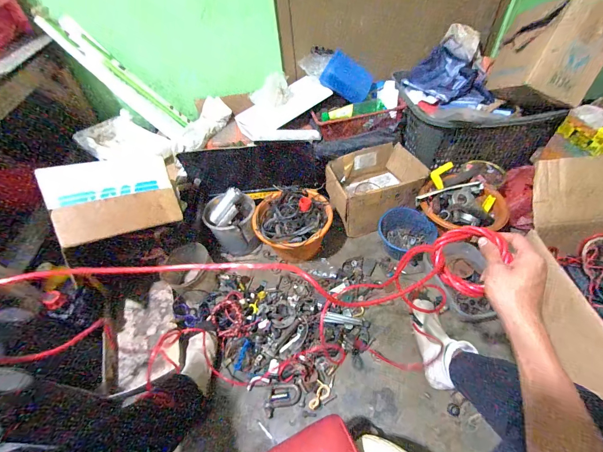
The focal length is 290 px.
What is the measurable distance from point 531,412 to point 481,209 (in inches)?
26.88

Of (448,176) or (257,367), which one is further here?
(448,176)

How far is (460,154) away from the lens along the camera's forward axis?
101.4cm

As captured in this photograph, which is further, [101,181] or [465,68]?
[465,68]

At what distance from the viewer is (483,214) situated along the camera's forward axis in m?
0.855

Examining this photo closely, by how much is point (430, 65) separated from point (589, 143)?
59.2 cm

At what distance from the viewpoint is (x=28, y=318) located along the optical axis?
0.696m

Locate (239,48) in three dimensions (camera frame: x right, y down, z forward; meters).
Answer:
(-0.254, -0.738, 1.214)

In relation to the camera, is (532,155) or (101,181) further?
(532,155)

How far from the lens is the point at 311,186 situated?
1.026 m

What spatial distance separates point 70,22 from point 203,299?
0.900 m

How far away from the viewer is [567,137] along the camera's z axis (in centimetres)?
88.4

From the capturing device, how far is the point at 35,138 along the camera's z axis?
2.779ft

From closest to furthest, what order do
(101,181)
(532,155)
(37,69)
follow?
(101,181) < (37,69) < (532,155)

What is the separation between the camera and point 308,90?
107.6 centimetres

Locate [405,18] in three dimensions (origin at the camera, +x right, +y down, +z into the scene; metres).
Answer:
(0.408, -0.808, 1.109)

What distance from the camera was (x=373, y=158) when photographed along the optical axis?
3.572 ft

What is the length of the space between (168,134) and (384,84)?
2.773 ft

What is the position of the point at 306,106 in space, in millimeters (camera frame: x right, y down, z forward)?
(20, -430, 1034)

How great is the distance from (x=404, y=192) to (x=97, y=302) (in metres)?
0.998

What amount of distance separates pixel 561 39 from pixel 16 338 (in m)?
1.587

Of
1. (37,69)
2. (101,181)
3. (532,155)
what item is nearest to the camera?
(101,181)

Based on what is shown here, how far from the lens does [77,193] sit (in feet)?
2.286
